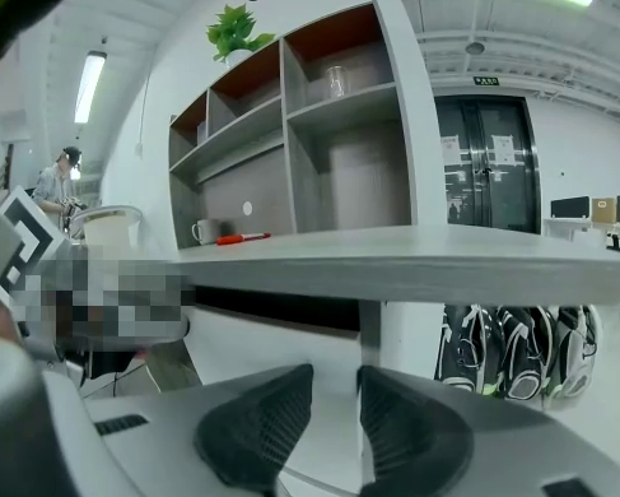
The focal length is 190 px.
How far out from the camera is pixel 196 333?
0.144 m

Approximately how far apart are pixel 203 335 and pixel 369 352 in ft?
0.430

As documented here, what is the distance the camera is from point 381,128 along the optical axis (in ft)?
1.384

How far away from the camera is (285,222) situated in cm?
61.9

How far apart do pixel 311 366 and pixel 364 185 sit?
0.459 meters

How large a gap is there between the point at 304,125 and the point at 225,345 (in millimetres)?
486

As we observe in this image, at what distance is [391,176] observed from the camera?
0.431m

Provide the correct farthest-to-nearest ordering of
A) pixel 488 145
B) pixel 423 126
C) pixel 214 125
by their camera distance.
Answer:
pixel 488 145
pixel 214 125
pixel 423 126

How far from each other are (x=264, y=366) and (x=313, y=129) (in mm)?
521

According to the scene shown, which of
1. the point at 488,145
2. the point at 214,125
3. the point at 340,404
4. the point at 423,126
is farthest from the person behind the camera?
the point at 488,145

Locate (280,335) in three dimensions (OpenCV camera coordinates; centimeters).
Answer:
(-1.8, 5.0, 10.5)

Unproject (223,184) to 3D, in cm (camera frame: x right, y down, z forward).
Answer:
(-34.5, -25.8, 74.3)

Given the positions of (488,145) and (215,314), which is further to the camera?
(488,145)

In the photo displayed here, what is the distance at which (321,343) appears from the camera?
0.095 meters

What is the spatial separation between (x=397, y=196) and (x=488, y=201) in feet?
9.823

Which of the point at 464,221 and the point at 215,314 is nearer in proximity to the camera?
the point at 215,314

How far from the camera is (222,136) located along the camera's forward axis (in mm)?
554

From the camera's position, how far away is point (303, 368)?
9.2 centimetres

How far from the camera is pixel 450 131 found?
7.465ft

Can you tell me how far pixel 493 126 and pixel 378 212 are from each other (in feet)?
11.226

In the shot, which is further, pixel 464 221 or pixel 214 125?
pixel 464 221

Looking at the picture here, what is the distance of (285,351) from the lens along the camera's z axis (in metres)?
0.104

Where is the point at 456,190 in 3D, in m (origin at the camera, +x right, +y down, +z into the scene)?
(2.135, -0.938, 2.358)
